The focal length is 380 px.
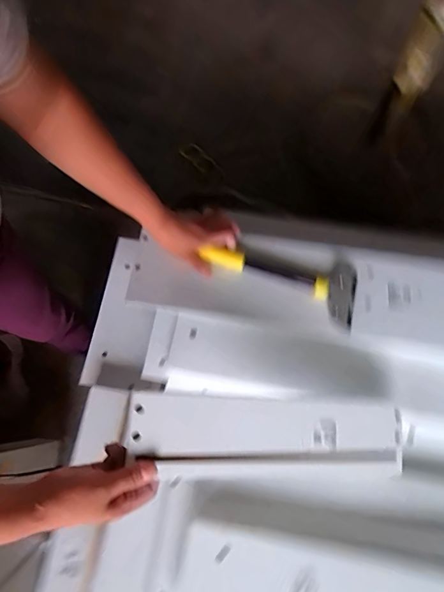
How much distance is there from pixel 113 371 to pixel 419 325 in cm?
55.8

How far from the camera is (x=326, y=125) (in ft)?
5.036

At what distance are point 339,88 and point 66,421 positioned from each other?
5.062 ft

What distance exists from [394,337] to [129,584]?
21.65 inches

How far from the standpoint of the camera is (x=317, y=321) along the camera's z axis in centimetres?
61.2

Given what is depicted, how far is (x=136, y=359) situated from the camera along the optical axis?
2.503 ft

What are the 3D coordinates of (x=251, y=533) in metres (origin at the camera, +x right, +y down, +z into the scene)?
(0.043, 0.346, 0.558)

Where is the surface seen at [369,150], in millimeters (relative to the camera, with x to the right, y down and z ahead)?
(566, -562, 1475)

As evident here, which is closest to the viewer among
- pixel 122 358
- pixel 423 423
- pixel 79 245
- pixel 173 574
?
pixel 173 574

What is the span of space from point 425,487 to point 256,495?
265 mm

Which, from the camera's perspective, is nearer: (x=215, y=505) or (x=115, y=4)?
(x=215, y=505)

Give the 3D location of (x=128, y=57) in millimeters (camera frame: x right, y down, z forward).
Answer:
(-426, -1086, 1746)

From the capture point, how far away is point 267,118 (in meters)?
1.646

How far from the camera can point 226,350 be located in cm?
64.1

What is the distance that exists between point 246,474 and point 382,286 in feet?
1.252

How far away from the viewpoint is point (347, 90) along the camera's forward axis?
4.902 feet

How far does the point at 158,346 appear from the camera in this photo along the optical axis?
26.00 inches

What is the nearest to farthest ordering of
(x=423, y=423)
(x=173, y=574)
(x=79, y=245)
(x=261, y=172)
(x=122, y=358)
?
(x=173, y=574) → (x=423, y=423) → (x=122, y=358) → (x=79, y=245) → (x=261, y=172)

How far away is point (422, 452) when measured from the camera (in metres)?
0.610

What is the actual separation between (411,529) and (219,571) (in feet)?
0.946

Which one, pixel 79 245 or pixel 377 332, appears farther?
pixel 79 245

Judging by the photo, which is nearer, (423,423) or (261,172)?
(423,423)

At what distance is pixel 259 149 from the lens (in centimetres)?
163.5
